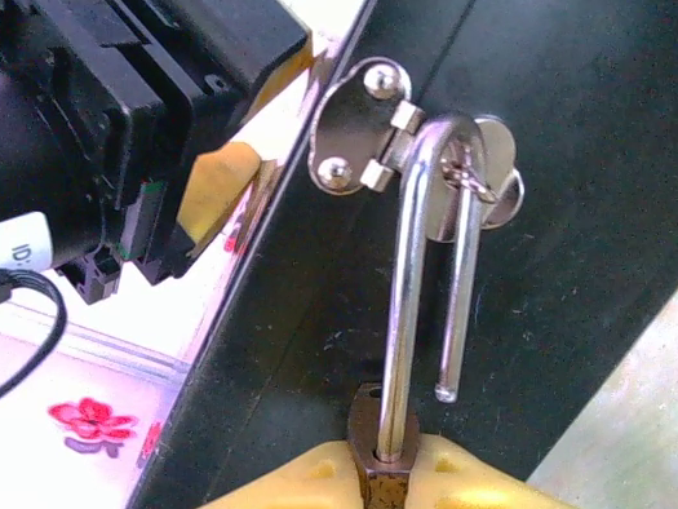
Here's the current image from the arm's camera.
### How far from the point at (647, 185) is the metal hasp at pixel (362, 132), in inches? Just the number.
2.4

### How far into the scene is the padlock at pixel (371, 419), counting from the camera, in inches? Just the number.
3.4

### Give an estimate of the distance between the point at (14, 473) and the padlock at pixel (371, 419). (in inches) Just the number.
28.3

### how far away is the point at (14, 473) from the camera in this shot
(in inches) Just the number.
24.8

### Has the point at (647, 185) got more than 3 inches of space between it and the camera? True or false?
true

